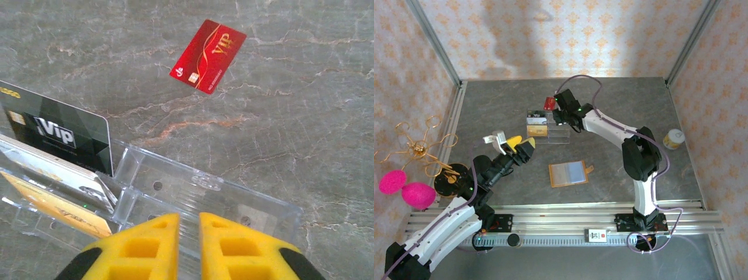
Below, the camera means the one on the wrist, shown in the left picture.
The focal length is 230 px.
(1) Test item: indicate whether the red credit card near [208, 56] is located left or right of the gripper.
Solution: right
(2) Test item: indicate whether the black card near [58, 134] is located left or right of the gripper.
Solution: left
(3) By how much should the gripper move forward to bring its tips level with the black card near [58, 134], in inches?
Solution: 2.5
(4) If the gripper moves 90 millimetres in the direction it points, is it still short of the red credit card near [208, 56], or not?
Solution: Yes.
